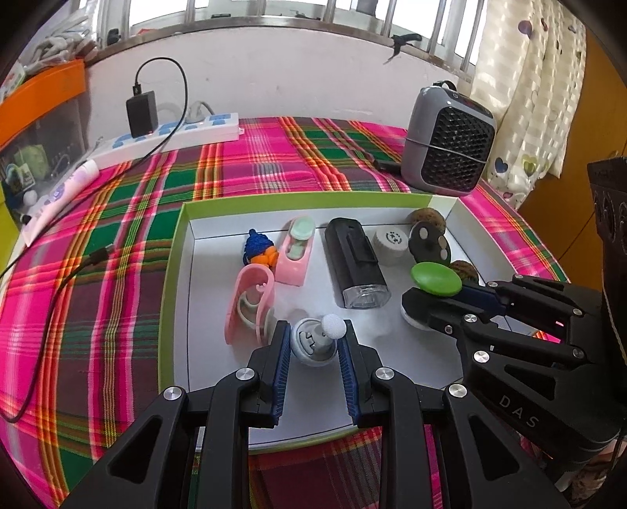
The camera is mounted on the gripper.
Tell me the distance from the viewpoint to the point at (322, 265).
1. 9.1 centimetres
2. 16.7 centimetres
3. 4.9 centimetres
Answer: 2
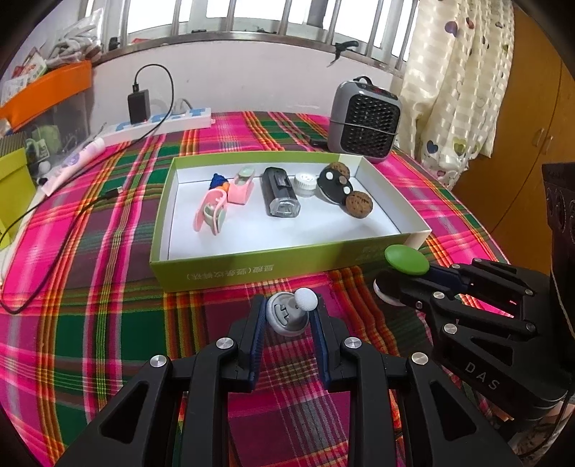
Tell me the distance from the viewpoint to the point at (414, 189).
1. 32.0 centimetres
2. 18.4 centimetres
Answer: 1
